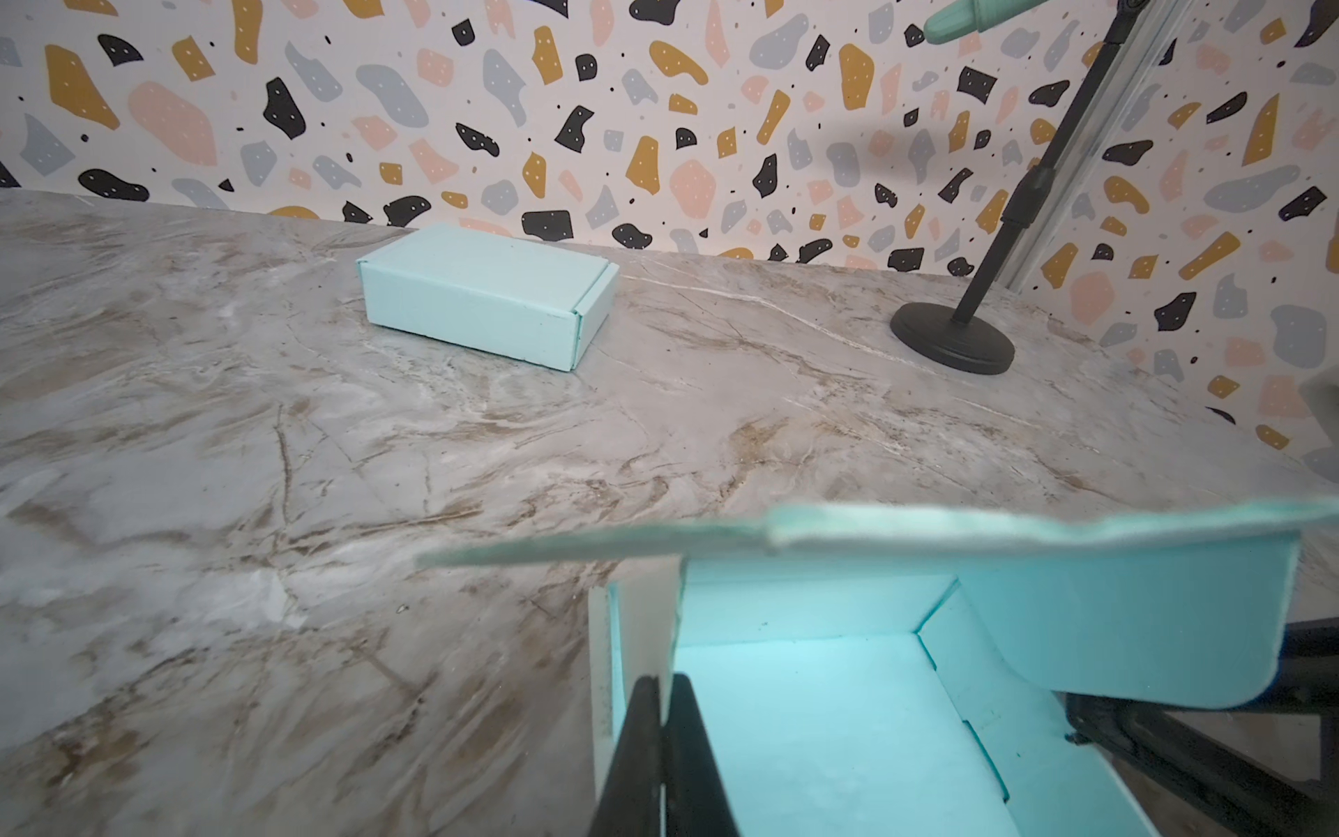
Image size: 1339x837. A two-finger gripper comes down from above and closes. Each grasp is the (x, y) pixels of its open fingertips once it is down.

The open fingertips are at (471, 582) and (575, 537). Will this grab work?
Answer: No

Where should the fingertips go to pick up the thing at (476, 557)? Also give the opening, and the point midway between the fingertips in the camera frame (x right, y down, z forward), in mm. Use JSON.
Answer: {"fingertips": [[524, 528], [532, 595]], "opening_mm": 35, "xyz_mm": [-60, 51, 214]}

